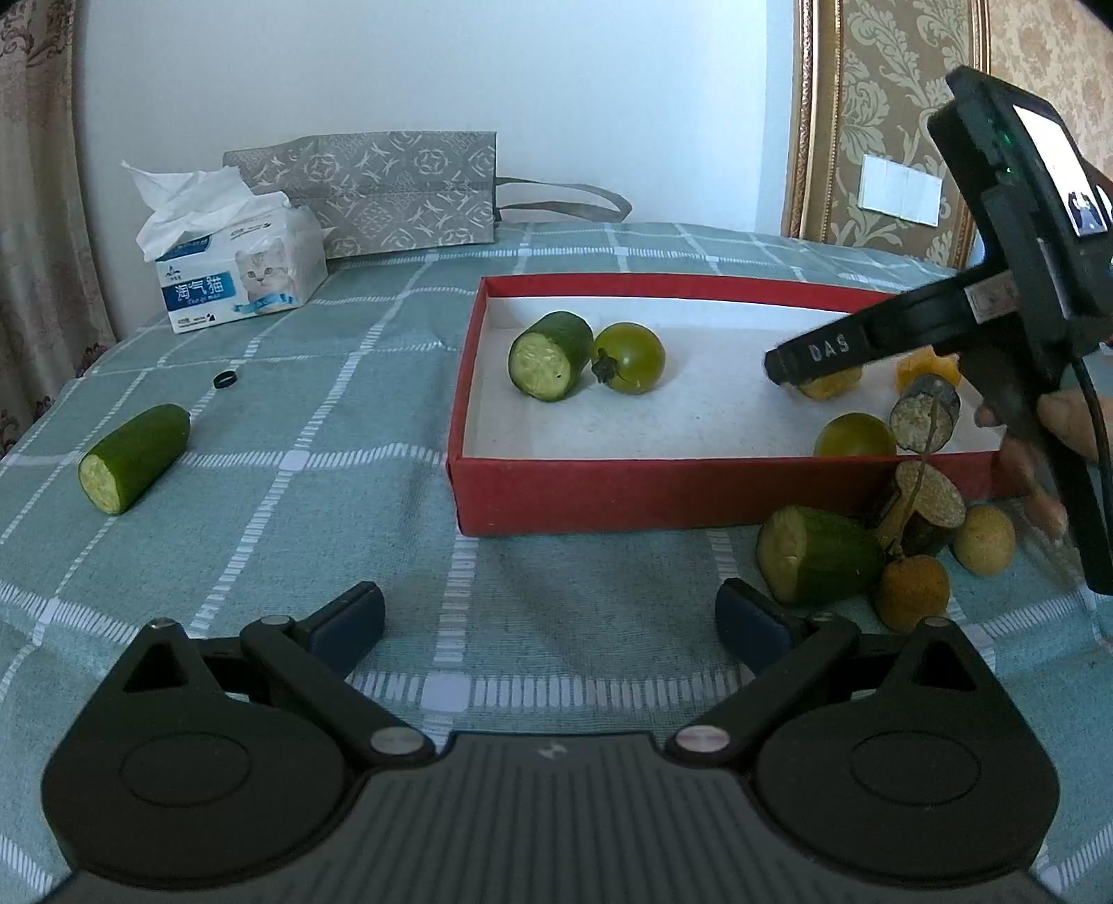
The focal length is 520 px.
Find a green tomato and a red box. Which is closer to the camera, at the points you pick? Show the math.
Green tomato: at (630, 357), depth: about 23.4 cm
Red box: at (599, 497), depth: about 16.7 cm
Comparison: 16.7 < 23.4
Answer: red box
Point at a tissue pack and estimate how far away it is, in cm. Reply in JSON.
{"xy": [236, 278], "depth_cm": 34.0}
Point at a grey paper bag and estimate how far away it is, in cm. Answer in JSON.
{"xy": [389, 188], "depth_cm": 43.9}
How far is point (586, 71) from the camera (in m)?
0.602
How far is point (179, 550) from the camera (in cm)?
16.8
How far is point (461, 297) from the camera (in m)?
0.372
